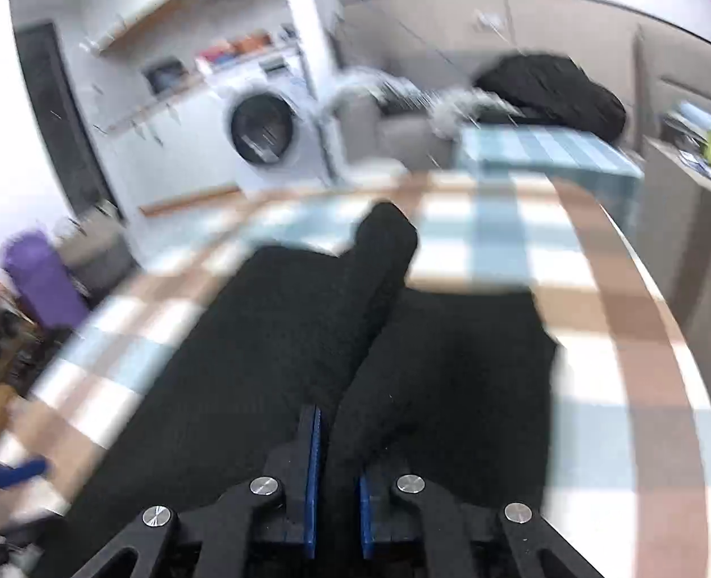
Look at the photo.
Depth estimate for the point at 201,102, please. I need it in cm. approx. 235.1 centimetres
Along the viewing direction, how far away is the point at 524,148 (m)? approx. 1.030 metres
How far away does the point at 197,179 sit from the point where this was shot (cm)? approx. 281.8 centimetres
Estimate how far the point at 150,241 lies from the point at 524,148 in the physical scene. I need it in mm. approx. 2626 millimetres
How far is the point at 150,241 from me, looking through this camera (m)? approx. 2.450 metres
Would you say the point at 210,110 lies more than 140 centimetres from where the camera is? yes
